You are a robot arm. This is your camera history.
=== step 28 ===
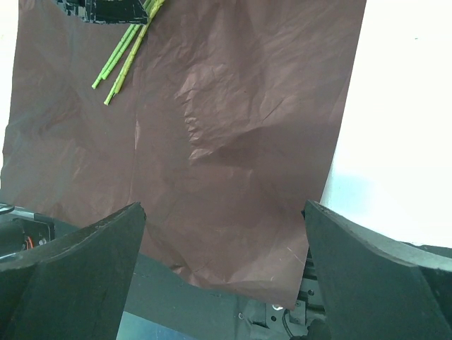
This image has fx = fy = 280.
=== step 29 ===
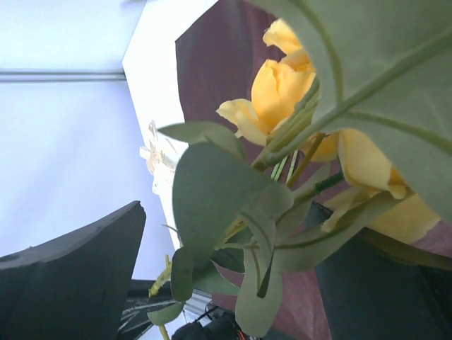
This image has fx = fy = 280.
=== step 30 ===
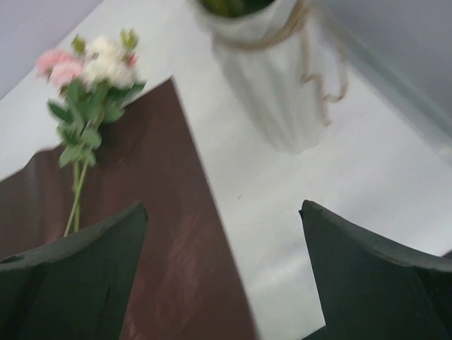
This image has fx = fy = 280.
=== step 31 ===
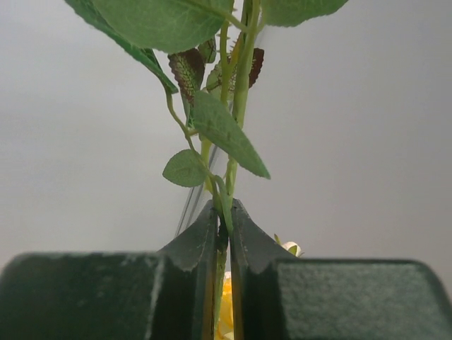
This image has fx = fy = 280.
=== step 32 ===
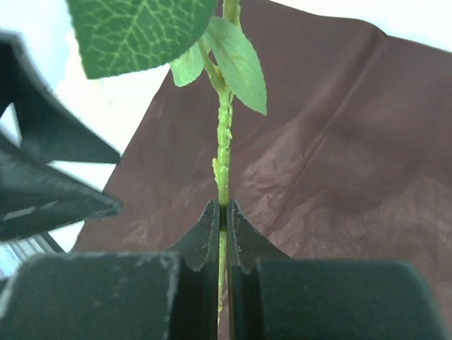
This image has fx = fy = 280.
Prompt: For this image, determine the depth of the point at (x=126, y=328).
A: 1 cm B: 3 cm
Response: B

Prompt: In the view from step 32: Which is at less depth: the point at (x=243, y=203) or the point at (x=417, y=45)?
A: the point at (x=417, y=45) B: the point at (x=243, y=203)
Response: A

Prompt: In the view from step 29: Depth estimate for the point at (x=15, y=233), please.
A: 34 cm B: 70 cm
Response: B

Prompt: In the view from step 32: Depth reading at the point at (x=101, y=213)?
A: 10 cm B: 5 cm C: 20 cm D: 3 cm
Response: C

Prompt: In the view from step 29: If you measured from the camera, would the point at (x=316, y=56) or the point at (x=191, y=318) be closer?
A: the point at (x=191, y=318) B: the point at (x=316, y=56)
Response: B

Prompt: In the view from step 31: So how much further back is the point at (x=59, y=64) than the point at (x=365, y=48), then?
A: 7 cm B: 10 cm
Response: B

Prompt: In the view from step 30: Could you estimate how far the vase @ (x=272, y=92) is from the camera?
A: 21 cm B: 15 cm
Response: A

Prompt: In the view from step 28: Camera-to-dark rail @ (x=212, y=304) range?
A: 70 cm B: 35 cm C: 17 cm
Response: B

